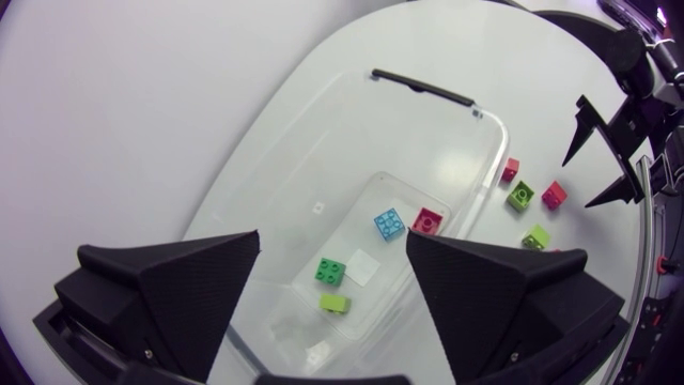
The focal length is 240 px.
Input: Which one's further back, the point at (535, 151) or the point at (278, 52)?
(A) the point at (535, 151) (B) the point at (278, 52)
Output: B
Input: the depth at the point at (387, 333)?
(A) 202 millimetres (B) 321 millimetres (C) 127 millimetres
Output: C
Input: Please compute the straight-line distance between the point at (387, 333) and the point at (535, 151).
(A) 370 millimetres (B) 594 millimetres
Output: A
